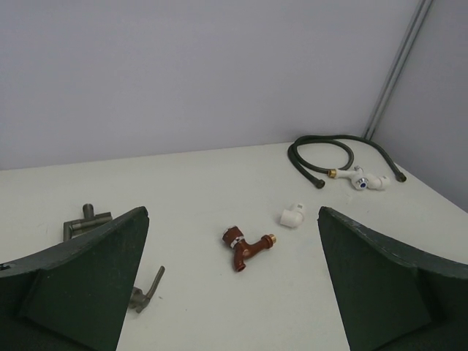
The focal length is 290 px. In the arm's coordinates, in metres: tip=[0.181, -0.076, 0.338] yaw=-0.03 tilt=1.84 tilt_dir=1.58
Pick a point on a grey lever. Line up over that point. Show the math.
Grey lever: at (140, 300)
Going straight down, the gripper lands: below the picture
Offset right in the picture ≈ -0.101 m
Offset up in the picture ≈ 0.131 m
Picture right, in the arm's axes = (cos(yaw), sin(yaw)) = (cos(-0.03), sin(-0.03)) = (1.000, -0.030)
Picture up, in the arm's axes = (-sin(yaw), cos(yaw)) = (0.030, 1.000)
Move = offset right × picture right + offset up × picture up = -0.101 × (1.000, -0.030) + 0.131 × (0.030, 1.000) = (-0.097, 0.134) m
Target = tip + move = (0.181, -0.076) + (-0.097, 0.134) = (0.084, 0.058) m
Length of the move = √((-0.097)² + 0.134²) = 0.165 m
Already lined up (within 0.02 m)? 0.165 ≥ 0.02, so no
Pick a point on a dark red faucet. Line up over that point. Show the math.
Dark red faucet: at (244, 251)
Going straight down, the gripper lands: below the picture
Offset right in the picture ≈ 0.059 m
Offset up in the picture ≈ 0.244 m
Picture right, in the arm's axes = (cos(yaw), sin(yaw)) = (cos(-0.03), sin(-0.03)) = (1.000, -0.030)
Picture up, in the arm's axes = (-sin(yaw), cos(yaw)) = (0.030, 1.000)
Move = offset right × picture right + offset up × picture up = 0.059 × (1.000, -0.030) + 0.244 × (0.030, 1.000) = (0.066, 0.242) m
Target = tip + move = (0.181, -0.076) + (0.066, 0.242) = (0.247, 0.166) m
Length of the move = √(0.066² + 0.242²) = 0.251 m
Already lined up (within 0.02 m)? 0.251 ≥ 0.02, so no
